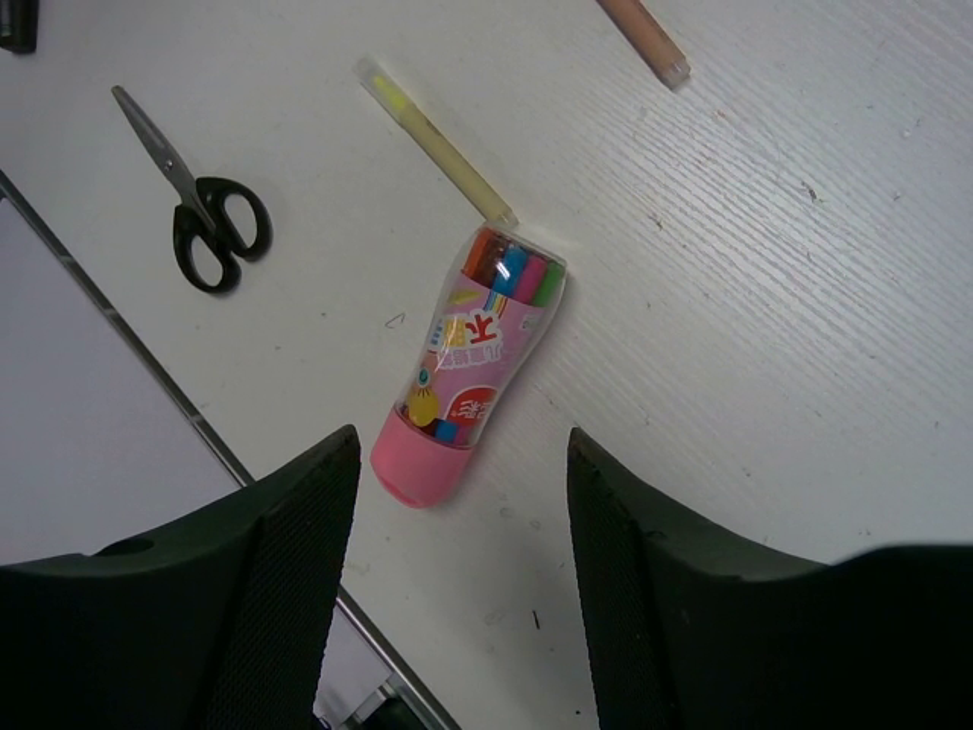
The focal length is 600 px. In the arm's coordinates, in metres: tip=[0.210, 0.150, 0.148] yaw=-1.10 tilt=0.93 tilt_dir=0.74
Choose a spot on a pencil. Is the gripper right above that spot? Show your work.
Pencil: pixel (646, 37)
Going straight down, the gripper lands at: (571, 410)
Gap right in the picture ≈ 0.033 m
Gap up in the picture ≈ 0.163 m
Picture right, in the arm's axes = (cos(yaw), sin(yaw)) = (cos(-1.10), sin(-1.10)) = (0.454, -0.891)
Picture up, in the arm's axes = (-sin(yaw), cos(yaw)) = (0.891, 0.454)
Move = gap right × picture right + gap up × picture up = 0.033 × (0.454, -0.891) + 0.163 × (0.891, 0.454) = (0.160, 0.045) m
New position = tip + move = (0.210, 0.150) + (0.160, 0.045) = (0.370, 0.195) m
Length of the move = √(0.160² + 0.045²) = 0.166 m
Lined up (within 0.02 m)? 0.166 ≥ 0.02, so no
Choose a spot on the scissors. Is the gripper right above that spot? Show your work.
Scissors: pixel (201, 219)
Going straight down, the gripper lands at: (571, 410)
Gap right in the picture ≈ -0.217 m
Gap up in the picture ≈ 0.104 m
Picture right, in the arm's axes = (cos(yaw), sin(yaw)) = (cos(-1.10), sin(-1.10)) = (0.454, -0.891)
Picture up, in the arm's axes = (-sin(yaw), cos(yaw)) = (0.891, 0.454)
Move = gap right × picture right + gap up × picture up = -0.217 × (0.454, -0.891) + 0.104 × (0.891, 0.454) = (-0.006, 0.241) m
New position = tip + move = (0.210, 0.150) + (-0.006, 0.241) = (0.204, 0.391) m
Length of the move = √((-0.006)² + 0.241²) = 0.241 m
Lined up (within 0.02 m)? 0.241 ≥ 0.02, so no
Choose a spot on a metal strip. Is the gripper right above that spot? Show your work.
Metal strip: pixel (417, 695)
Going straight down, the gripper lands at: (571, 410)
Gap right in the picture ≈ -0.082 m
Gap up in the picture ≈ -0.154 m
Picture right, in the arm's axes = (cos(yaw), sin(yaw)) = (cos(-1.10), sin(-1.10)) = (0.454, -0.891)
Picture up, in the arm's axes = (-sin(yaw), cos(yaw)) = (0.891, 0.454)
Move = gap right × picture right + gap up × picture up = -0.082 × (0.454, -0.891) + (-0.154) × (0.891, 0.454) = (-0.174, 0.003) m
New position = tip + move = (0.210, 0.150) + (-0.174, 0.003) = (0.036, 0.153) m
Length of the move = √((-0.174)² + 0.003²) = 0.174 m
Lined up (within 0.02 m)? 0.174 ≥ 0.02, so no
